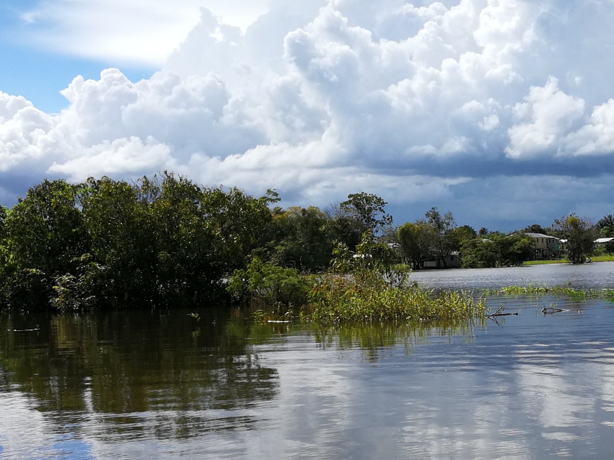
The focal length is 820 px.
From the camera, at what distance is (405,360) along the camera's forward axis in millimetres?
19440

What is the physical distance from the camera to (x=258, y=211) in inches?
2035

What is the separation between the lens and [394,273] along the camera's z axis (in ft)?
114

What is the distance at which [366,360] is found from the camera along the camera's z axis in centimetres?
1977

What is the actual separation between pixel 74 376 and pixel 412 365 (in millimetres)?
7784

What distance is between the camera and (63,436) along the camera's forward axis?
483 inches

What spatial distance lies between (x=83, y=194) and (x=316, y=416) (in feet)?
128

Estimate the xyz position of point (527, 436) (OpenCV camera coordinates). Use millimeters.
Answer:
(2899, 2730, 10419)

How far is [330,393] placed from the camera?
14935mm

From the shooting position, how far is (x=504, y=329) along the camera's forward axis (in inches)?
1039

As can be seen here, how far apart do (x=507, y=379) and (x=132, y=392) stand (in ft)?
24.2

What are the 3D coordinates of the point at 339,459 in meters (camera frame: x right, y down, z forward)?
(0.40, 2.78, 9.76)

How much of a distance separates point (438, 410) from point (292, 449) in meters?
3.12

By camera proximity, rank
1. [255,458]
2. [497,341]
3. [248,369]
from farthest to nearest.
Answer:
[497,341], [248,369], [255,458]

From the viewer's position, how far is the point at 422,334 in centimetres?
2620

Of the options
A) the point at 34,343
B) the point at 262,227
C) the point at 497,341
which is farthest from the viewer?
the point at 262,227

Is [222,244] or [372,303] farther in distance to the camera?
[222,244]

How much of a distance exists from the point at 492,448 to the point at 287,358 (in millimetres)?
11566

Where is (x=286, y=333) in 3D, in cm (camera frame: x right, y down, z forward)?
(-67, 369, 2916)

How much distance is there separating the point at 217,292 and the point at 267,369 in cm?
2923

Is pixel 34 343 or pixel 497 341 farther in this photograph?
pixel 34 343

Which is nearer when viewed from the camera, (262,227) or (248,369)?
(248,369)

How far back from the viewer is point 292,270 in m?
46.3
